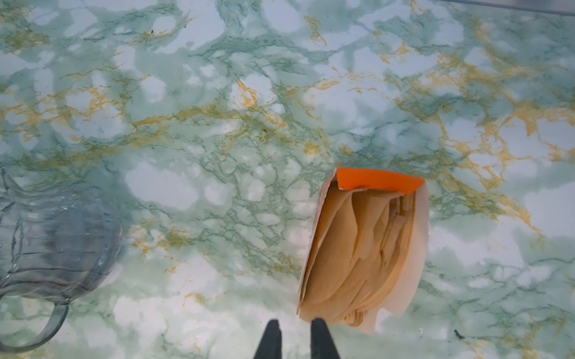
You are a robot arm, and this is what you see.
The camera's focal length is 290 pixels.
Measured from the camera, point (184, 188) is 11.9 inches away.
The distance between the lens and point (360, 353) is 10.1 inches.
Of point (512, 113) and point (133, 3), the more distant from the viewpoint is point (133, 3).
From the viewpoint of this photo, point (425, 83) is 11.1 inches away.
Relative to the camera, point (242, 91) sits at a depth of 12.2 inches.
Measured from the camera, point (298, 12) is 12.4 inches away.
